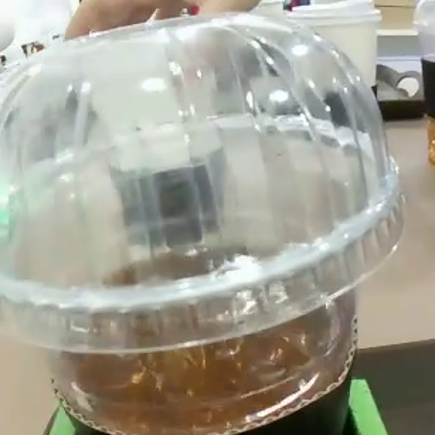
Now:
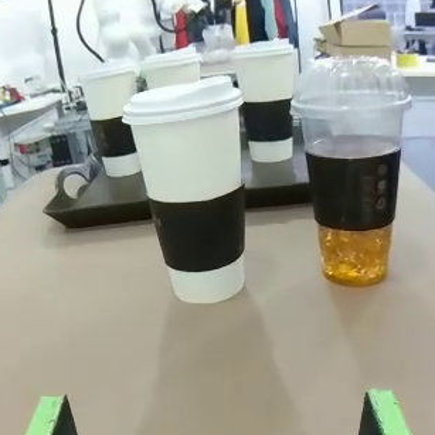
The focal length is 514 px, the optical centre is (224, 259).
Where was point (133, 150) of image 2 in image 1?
hidden
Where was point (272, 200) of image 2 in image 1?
hidden
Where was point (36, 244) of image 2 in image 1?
hidden
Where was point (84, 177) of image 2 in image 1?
hidden
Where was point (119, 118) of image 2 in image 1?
hidden
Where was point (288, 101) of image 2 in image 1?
hidden
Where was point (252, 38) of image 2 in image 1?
hidden
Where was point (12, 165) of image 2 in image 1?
hidden
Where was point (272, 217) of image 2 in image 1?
hidden
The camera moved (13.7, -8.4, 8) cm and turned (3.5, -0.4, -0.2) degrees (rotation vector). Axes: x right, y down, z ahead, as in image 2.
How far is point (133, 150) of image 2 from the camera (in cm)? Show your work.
Match in image 1: hidden, so can't triangulate
Depth ≈ 74.7 cm
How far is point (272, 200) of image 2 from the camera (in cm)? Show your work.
Match in image 1: hidden, so can't triangulate
Depth ≈ 58.2 cm
